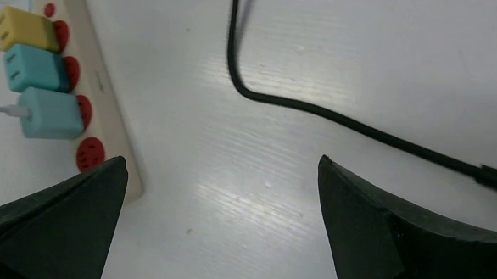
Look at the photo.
<question>remaining fingertip advance to the power strip (mm)? Answer in a sentence.</question>
<answer>Looking down the gripper's axis, the fingertips are behind the power strip by 105 millimetres.</answer>
<question>How far to the side of the end effector does the teal plug at (x=54, y=119) lie (mm)? Answer in a sentence.</question>
<answer>With respect to the gripper tips, the lateral displacement of the teal plug at (x=54, y=119) is 151 millimetres left.</answer>
<question>how far forward must the claw go to be level with the teal plug at (x=54, y=119)
I need it in mm. Answer in a sentence.</question>
<answer>The forward offset of the teal plug at (x=54, y=119) from the gripper's fingertips along the gripper's axis is 107 millimetres.</answer>
<question>Lateral offset, tool tip to the power strip (mm)? Answer in a sentence.</question>
<answer>The arm's lateral step to align the jaws with the power strip is 115 millimetres left.</answer>
